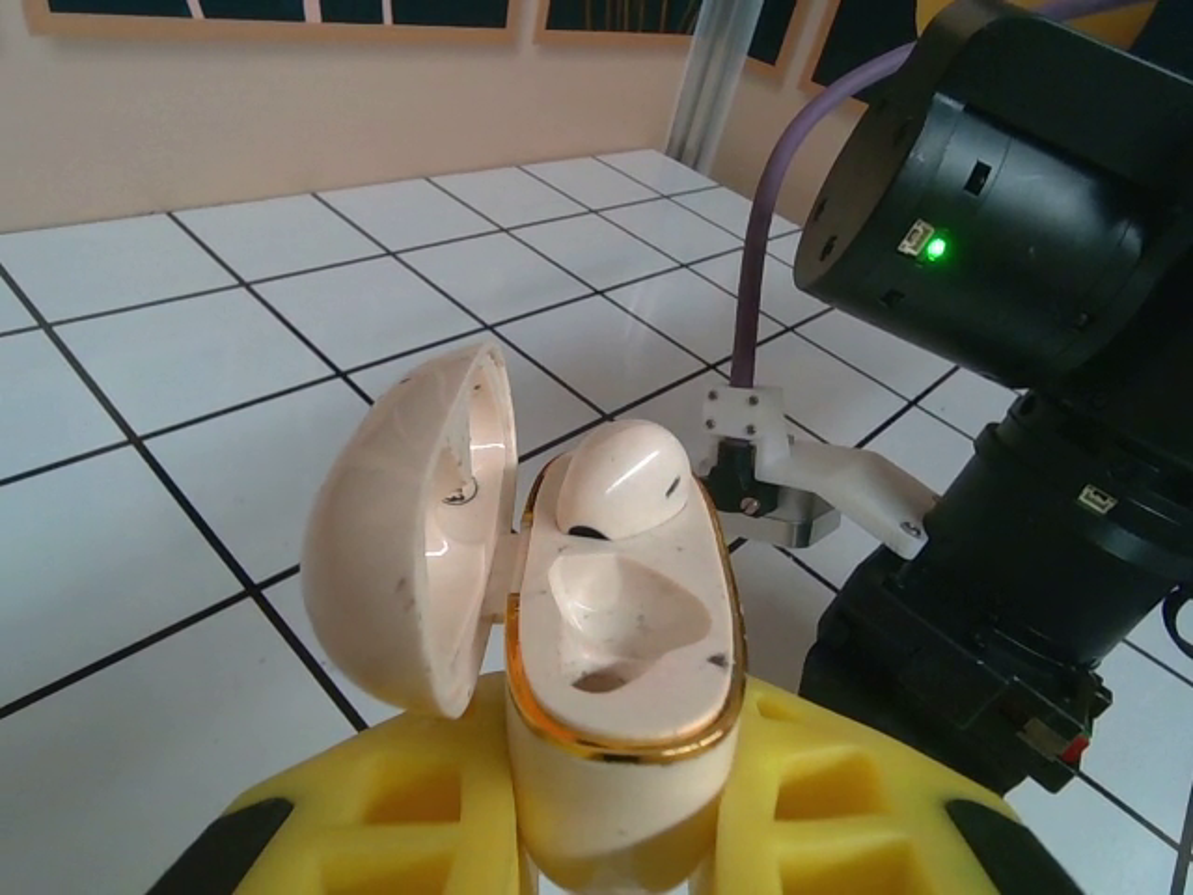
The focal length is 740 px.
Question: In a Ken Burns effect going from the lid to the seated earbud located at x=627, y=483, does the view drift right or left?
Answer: Right.

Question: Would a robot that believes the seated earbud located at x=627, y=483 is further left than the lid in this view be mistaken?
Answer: Yes.

